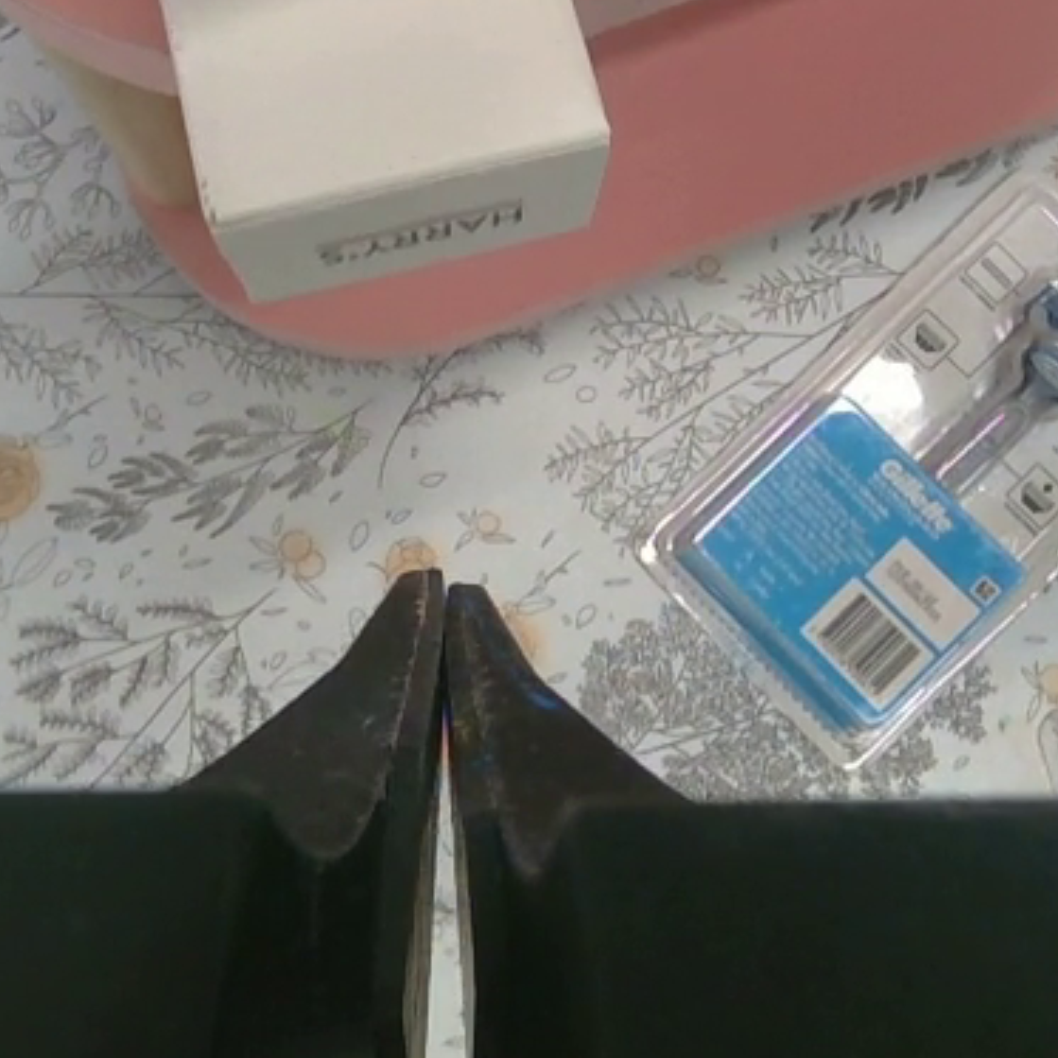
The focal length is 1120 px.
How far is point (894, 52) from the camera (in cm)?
36.5
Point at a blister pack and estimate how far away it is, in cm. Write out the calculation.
Position in the image: (1028, 375)
Endpoints: (831, 352), (1054, 573)
Apparent span = √((1054 - 831)² + (573 - 352)²) = 314 px
True span ≈ 10.2 cm
Distance = focal length × true span / apparent span = 1120 × 10.2 / 314 = 36.4 cm
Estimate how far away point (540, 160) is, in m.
0.150
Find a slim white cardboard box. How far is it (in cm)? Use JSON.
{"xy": [384, 75], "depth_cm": 15.1}
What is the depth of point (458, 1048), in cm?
6.3
